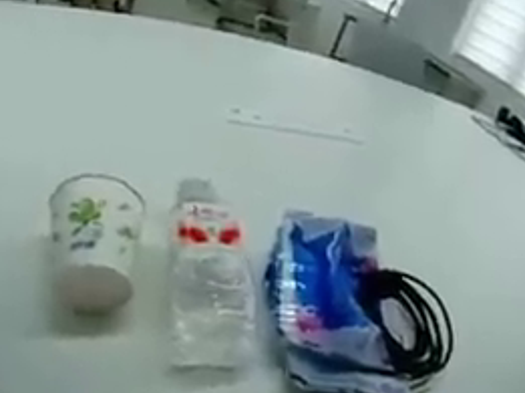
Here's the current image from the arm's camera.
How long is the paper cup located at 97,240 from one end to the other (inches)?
approx. 3.8 in

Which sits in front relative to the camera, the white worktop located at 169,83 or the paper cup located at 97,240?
the paper cup

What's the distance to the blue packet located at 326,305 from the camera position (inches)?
approx. 12.7 in

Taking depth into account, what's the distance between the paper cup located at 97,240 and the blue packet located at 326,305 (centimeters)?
approx. 17.9 cm

